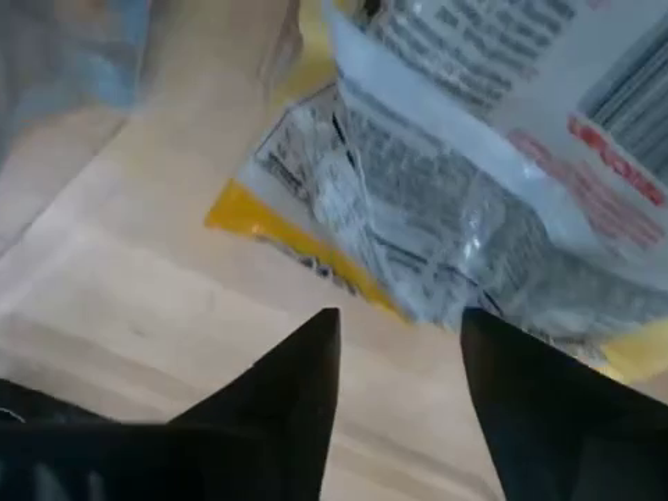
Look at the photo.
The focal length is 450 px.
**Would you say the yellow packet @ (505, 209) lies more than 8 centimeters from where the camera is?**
yes

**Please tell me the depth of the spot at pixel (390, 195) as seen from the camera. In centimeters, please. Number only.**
13

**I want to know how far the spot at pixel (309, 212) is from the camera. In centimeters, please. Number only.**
14

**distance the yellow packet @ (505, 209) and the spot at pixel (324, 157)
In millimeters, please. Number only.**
52

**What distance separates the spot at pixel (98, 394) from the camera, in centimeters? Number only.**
31

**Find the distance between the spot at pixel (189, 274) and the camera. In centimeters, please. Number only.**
20

